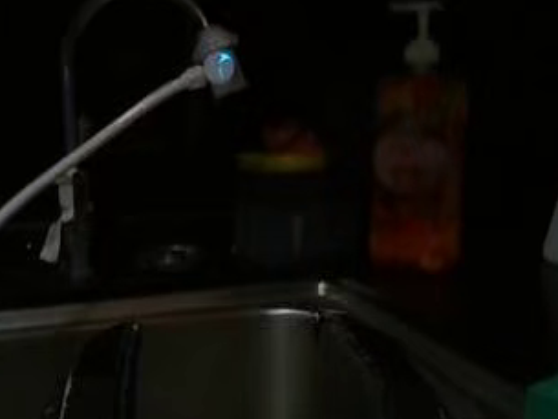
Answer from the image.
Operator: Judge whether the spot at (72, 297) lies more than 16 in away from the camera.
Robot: Yes.
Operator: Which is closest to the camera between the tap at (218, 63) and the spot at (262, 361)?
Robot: tap at (218, 63)
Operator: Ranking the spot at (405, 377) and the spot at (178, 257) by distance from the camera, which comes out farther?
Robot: spot at (178, 257)
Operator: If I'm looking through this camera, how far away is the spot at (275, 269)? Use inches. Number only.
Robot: 33.5
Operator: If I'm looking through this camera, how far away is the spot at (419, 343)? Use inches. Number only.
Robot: 25.6
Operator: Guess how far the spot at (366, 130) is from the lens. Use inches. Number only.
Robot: 33.3
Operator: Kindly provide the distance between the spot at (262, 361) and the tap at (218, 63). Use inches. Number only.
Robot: 12.4
